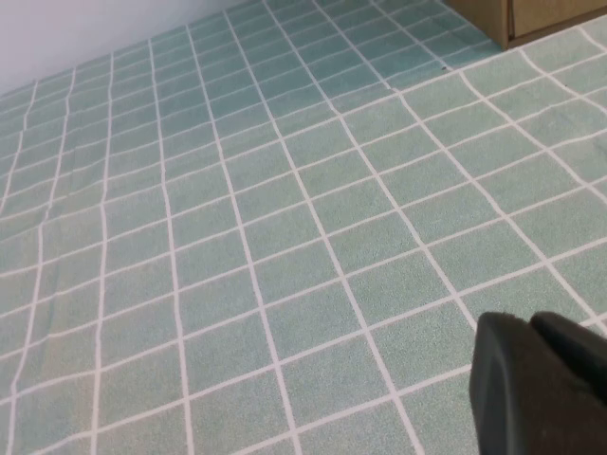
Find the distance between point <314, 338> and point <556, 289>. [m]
0.108 metres or so.

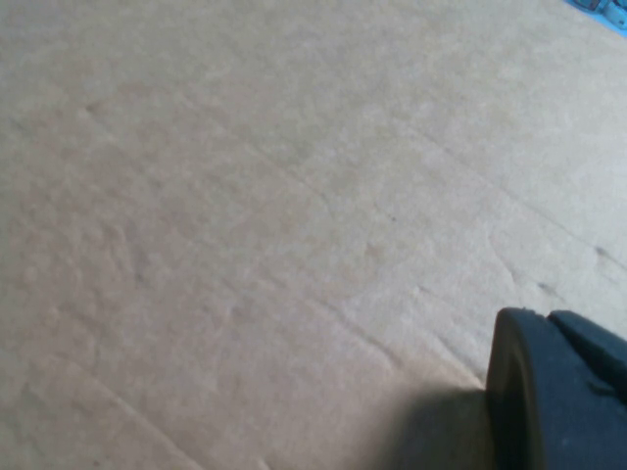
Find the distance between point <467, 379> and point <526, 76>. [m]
0.154 metres or so.

